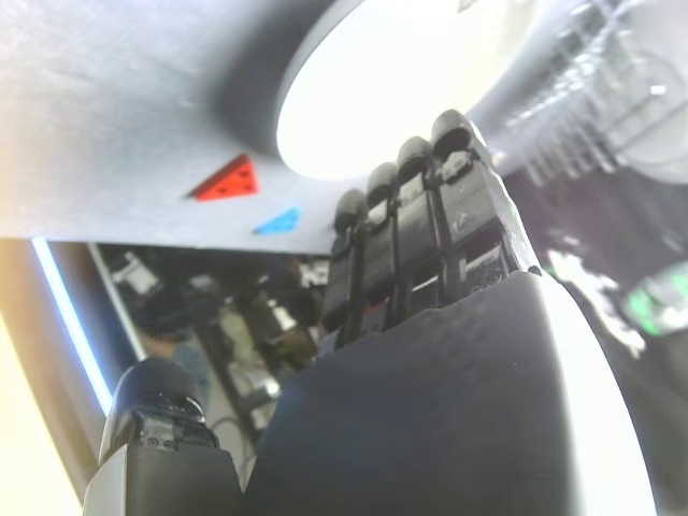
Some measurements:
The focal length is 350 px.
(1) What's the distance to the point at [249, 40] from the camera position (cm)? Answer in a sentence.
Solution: From the viewpoint of this photo, the point at [249, 40] is 16.9 centimetres away.
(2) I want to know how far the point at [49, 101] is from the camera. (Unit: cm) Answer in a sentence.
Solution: The camera depth at the point at [49, 101] is 14.4 centimetres.
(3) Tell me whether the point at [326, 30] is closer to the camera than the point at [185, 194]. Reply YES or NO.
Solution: YES.
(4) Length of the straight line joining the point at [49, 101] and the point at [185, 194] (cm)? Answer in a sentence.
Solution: The real-world distance between the point at [49, 101] and the point at [185, 194] is approximately 11.6 centimetres.
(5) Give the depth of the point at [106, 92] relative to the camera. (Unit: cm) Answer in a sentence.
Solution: From where the picture was taken, the point at [106, 92] is about 15.5 centimetres away.
